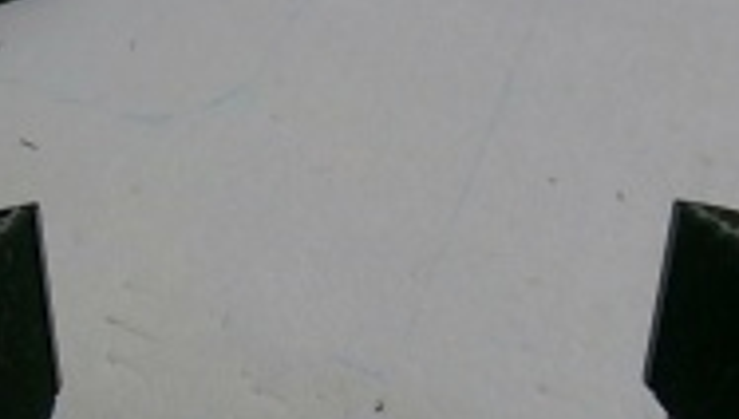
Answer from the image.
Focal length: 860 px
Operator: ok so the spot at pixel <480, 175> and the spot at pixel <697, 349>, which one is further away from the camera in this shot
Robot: spot at pixel <480, 175>
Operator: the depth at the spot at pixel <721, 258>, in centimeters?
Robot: 10.1
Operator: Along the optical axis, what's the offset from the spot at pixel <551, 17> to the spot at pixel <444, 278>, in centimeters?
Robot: -8.9
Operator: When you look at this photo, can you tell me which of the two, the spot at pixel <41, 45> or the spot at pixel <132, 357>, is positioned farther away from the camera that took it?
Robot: spot at pixel <41, 45>
